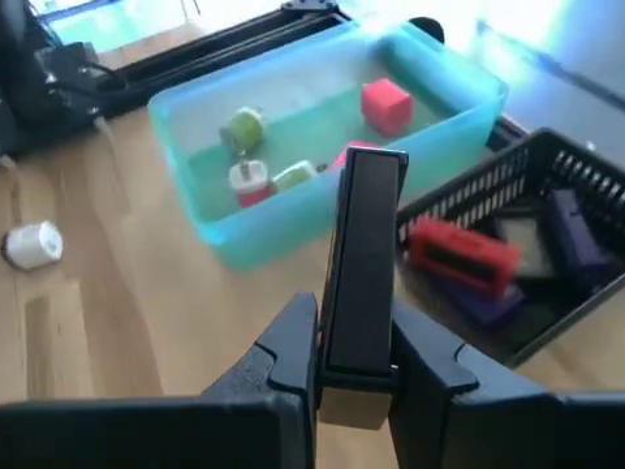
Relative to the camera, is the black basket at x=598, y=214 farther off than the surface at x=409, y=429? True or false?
True

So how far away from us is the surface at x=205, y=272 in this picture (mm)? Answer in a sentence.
The estimated depth of the surface at x=205, y=272 from the camera is 332 millimeters.

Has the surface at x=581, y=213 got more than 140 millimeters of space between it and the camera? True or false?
True

